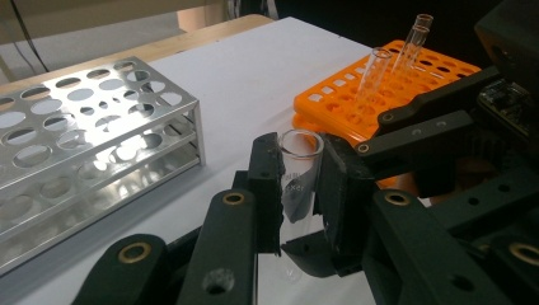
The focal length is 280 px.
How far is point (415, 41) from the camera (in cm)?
27.9
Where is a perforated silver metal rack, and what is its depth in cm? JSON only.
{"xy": [102, 126], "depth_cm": 18.8}
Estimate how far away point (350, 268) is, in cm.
9.5
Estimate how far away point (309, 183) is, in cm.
10.7
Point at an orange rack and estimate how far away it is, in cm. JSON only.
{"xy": [326, 112], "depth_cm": 25.9}
